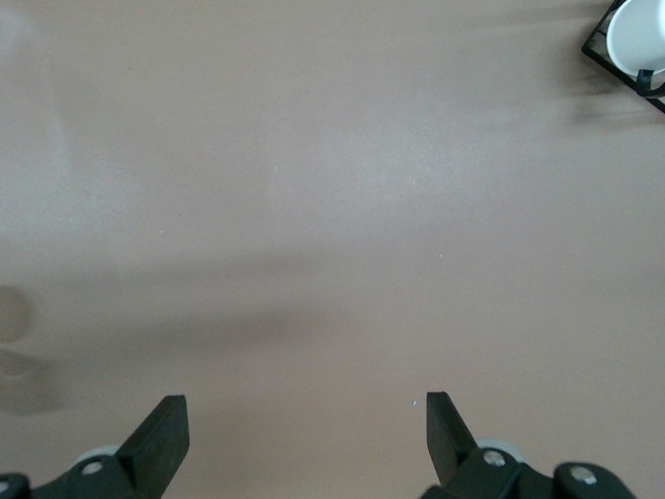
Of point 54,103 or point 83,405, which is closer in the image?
point 54,103

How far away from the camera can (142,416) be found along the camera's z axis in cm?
62.1

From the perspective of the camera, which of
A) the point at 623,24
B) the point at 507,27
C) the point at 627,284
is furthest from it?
the point at 627,284

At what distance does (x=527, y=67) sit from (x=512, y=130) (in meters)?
0.086

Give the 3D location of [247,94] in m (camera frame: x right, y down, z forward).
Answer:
(-0.119, -0.216, 0.565)

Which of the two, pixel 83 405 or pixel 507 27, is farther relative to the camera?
pixel 83 405

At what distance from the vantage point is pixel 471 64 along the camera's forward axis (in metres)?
0.555

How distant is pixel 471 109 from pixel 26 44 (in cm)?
62.2

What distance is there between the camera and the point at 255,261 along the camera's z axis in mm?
591

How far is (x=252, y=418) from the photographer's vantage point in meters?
0.619

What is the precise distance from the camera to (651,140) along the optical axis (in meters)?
0.562

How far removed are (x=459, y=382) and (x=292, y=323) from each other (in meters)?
0.268

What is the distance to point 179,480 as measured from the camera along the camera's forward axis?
633 mm

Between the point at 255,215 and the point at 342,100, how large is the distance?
0.203 m

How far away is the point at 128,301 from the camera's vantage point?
0.601m

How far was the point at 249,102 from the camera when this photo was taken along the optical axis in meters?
0.566

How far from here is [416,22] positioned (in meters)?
0.550

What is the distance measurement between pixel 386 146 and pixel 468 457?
1.655 feet

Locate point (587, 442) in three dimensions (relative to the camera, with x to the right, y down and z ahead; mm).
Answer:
(394, 299, 616)

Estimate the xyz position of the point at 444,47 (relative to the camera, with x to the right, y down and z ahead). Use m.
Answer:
(0.153, -0.277, 0.553)

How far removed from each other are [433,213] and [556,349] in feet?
0.913

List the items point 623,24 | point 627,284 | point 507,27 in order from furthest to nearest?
point 627,284, point 507,27, point 623,24
